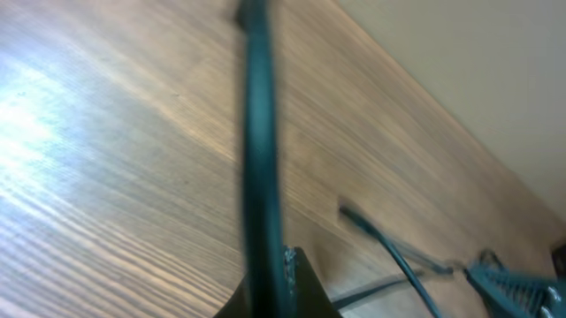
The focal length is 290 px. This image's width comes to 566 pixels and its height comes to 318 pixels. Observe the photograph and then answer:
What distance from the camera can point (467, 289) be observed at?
500mm

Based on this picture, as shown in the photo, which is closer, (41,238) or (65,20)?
(41,238)

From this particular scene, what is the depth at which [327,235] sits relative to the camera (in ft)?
1.27

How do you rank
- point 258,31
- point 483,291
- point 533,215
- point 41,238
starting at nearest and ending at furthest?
1. point 41,238
2. point 483,291
3. point 258,31
4. point 533,215

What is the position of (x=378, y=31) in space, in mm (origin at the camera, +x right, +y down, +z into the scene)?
(180, -246, 544)

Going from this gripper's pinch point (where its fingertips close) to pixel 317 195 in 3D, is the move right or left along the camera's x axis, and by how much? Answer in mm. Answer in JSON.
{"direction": "right", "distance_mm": 47}

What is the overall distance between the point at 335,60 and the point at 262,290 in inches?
18.73

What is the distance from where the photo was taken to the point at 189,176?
31.9 cm

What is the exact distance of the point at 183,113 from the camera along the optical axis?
1.095 feet

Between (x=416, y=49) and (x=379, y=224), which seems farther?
(x=416, y=49)

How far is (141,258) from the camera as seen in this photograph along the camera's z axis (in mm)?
276

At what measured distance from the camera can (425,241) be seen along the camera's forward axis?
0.48 meters

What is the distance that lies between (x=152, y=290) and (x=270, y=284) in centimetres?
25.7

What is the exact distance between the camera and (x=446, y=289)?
18.65 inches

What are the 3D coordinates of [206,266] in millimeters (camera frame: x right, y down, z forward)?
(-82, 113, 303)

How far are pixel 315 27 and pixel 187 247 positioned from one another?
1.303ft

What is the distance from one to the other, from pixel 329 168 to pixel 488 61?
36.4 cm

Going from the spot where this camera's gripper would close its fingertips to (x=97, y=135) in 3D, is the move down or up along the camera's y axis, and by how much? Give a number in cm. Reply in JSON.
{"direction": "up", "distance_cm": 5.8}

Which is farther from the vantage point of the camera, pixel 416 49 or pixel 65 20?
pixel 416 49

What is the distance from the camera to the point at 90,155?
0.911 feet

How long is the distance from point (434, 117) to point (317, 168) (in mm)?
337

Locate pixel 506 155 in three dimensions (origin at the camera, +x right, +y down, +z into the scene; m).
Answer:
(0.514, -0.009, 0.655)

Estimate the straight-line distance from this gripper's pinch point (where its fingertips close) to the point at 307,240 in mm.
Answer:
286

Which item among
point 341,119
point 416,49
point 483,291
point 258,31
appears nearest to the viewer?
point 483,291

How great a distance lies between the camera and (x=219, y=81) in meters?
0.37

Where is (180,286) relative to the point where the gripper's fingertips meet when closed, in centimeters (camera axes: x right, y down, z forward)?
(-10.2, 9.4, 19.1)

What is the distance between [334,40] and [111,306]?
0.49 meters
